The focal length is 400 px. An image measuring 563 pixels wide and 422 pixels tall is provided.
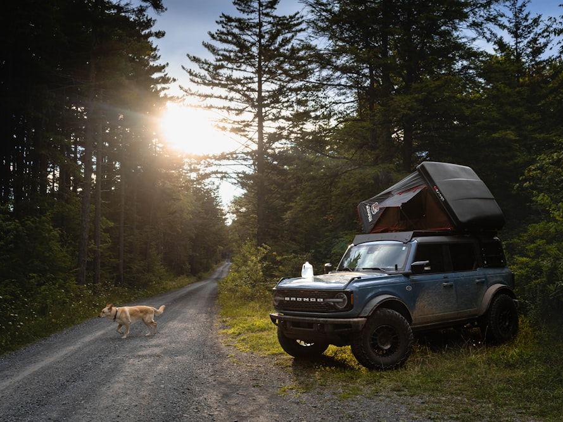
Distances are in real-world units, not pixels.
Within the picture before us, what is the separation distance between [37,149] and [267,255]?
13.5m

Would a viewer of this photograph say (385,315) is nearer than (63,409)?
No

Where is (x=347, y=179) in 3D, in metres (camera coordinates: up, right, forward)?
(1.36, 2.86, 17.18)

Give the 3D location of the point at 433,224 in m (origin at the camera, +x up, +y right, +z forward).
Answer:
(-0.28, 3.19, 8.34)

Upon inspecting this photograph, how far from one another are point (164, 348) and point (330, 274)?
4229mm

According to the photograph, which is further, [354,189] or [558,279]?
[354,189]

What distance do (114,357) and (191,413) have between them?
155 inches

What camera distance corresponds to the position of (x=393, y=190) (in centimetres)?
925

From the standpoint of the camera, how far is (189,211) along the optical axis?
46.9 metres

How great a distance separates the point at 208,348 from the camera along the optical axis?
9.10 m

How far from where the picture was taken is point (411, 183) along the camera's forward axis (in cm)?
882

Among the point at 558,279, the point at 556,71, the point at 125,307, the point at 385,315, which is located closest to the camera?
the point at 385,315

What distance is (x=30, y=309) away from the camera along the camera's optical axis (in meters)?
13.9

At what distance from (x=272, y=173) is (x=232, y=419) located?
20343 millimetres

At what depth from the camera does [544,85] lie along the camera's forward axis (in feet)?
69.3

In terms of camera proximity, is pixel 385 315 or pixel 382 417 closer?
pixel 382 417

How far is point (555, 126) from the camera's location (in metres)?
18.9

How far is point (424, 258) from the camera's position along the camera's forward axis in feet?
24.4

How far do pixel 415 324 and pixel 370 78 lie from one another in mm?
14094

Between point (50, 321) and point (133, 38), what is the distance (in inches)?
624

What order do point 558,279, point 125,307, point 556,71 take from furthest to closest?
1. point 556,71
2. point 125,307
3. point 558,279

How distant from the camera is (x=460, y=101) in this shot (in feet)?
55.2

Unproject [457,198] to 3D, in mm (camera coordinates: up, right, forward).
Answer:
(253, 3544, 7992)
